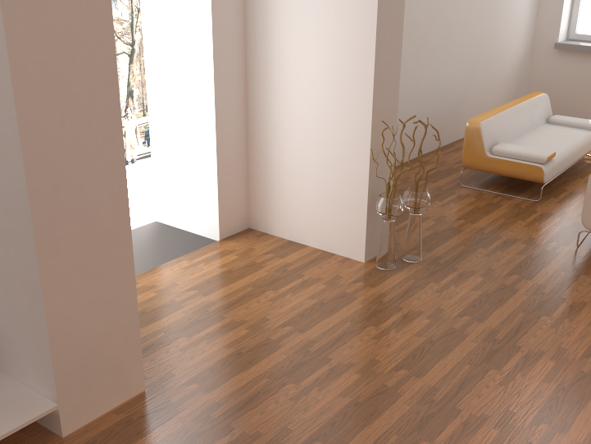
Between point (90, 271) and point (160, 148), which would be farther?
point (160, 148)

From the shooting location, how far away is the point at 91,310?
11.1 ft

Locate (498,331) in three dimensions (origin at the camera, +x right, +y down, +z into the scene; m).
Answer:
(1.24, 0.67, 4.36)

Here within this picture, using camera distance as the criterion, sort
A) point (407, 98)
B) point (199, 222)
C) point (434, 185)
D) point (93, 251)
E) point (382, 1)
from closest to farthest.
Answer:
point (93, 251), point (382, 1), point (199, 222), point (434, 185), point (407, 98)

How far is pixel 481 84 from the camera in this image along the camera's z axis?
354 inches

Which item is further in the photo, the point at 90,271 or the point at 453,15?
the point at 453,15

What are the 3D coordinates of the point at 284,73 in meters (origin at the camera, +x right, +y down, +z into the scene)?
(-0.07, -1.07, 5.31)

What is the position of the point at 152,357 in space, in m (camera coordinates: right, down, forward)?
(-0.80, 0.76, 4.07)

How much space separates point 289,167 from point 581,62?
596 centimetres

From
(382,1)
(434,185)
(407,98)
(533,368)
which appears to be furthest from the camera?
(407,98)

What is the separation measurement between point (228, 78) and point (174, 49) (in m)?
0.45

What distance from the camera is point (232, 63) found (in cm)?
539

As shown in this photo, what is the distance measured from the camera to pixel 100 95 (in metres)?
3.16

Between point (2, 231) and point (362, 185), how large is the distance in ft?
8.65

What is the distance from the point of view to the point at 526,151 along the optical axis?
22.0 ft

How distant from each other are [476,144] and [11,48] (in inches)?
193

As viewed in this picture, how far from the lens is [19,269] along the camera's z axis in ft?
10.5

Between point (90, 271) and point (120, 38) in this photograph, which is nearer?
point (90, 271)

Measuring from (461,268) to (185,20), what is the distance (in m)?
2.66

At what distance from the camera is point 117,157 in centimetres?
330

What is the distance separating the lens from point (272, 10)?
5.22m

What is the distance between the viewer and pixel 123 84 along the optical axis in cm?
733

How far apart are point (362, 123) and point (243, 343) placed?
176 cm
